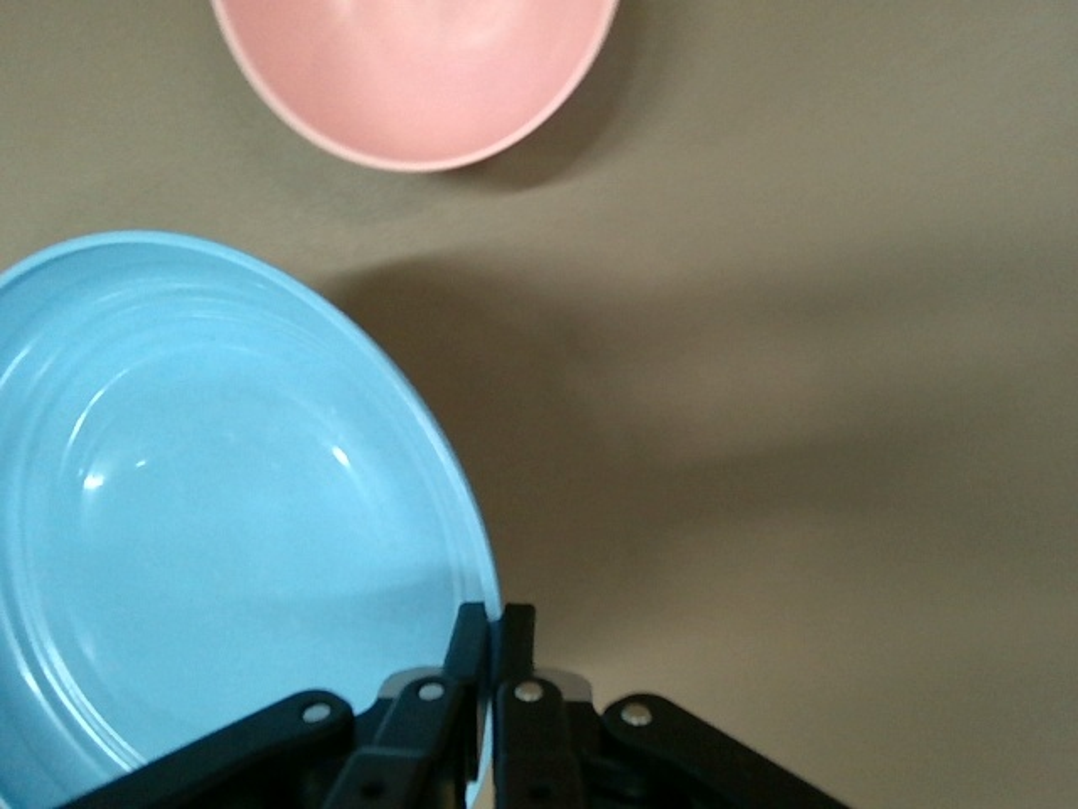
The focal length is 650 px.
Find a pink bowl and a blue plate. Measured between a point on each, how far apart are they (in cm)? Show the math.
Pink bowl: at (401, 85), depth ~ 25.0 cm
Blue plate: at (241, 526), depth ~ 17.4 cm
Gap across the image ~ 15.8 cm
Depth gap = 25.0 - 17.4 = 7.6 cm
Distance = sqrt(gap across the image**2 + depth gap**2) = sqrt(15.8**2 + 7.6**2) = 17.5 cm
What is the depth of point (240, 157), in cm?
27.8
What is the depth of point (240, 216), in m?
0.284
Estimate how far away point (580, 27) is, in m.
0.218
